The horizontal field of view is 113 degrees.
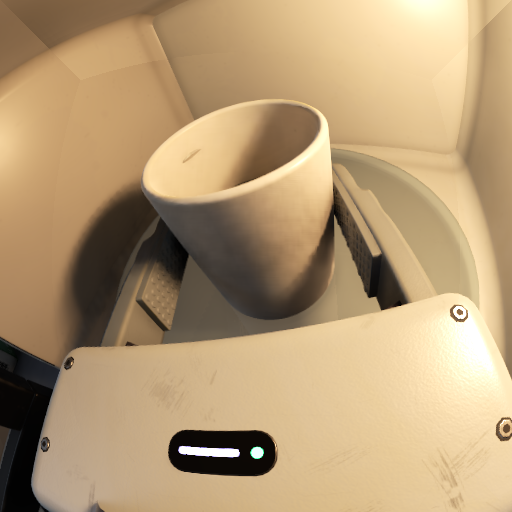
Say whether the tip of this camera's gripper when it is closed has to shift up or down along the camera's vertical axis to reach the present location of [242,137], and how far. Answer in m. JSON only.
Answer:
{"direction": "up", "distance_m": 0.031}

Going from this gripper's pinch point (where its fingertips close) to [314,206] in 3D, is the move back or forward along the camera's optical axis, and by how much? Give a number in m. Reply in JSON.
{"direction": "back", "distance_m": 0.052}

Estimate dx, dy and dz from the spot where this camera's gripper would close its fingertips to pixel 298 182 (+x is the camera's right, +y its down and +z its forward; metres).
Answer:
(0.014, 0.011, -0.065)

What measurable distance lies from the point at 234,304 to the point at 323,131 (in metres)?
0.099

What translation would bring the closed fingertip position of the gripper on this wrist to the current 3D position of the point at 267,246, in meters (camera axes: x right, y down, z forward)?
(0.005, 0.031, -0.050)

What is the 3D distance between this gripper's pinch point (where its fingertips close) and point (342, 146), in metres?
0.153

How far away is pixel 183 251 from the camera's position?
129 millimetres

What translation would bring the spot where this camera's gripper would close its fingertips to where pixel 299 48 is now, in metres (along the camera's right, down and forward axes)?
(0.038, -0.144, 0.029)

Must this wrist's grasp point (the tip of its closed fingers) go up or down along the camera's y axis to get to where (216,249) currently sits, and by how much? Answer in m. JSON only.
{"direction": "down", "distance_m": 0.032}

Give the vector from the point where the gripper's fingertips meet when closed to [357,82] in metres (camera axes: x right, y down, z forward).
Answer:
(0.089, -0.117, 0.037)

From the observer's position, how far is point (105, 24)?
0.133m

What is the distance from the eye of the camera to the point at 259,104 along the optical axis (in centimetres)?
11.5

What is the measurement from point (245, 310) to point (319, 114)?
0.104m

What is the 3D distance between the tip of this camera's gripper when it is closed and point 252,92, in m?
0.153

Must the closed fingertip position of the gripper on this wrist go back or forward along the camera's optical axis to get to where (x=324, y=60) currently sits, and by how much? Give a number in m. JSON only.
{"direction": "forward", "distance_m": 0.032}

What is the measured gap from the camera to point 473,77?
0.120 metres

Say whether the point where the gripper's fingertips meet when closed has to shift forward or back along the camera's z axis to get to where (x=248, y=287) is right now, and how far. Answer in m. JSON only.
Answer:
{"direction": "back", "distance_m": 0.028}

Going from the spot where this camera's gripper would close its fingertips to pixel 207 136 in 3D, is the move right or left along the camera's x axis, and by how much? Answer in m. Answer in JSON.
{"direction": "left", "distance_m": 0.025}

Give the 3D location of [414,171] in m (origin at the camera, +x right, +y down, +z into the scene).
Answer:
(0.149, -0.080, 0.205)

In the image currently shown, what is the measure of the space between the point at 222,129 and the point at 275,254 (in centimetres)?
7.9
